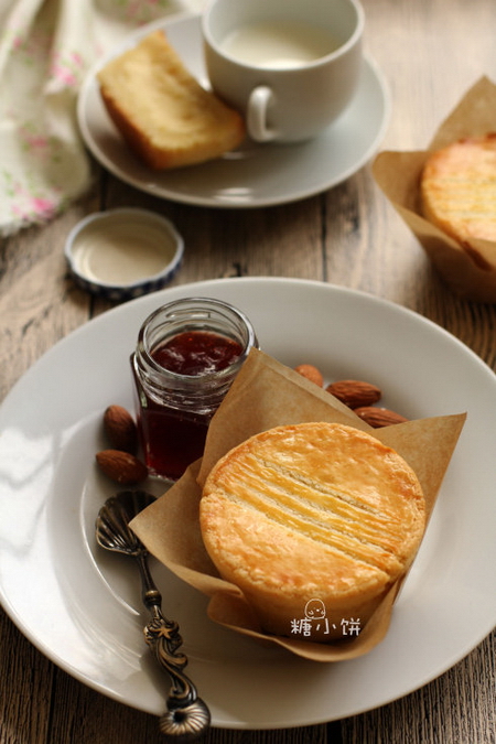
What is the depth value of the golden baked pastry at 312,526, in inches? Estimated at 15.8 in.
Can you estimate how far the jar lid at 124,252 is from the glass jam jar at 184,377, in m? About 0.131 m, straight-line.
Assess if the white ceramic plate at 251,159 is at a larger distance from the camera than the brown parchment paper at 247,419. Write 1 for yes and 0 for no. 1
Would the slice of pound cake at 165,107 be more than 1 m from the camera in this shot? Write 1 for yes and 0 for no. 0
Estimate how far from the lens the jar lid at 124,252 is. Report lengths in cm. It's about 54.1 cm away.
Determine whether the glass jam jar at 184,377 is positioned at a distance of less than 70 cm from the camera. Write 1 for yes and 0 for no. 1
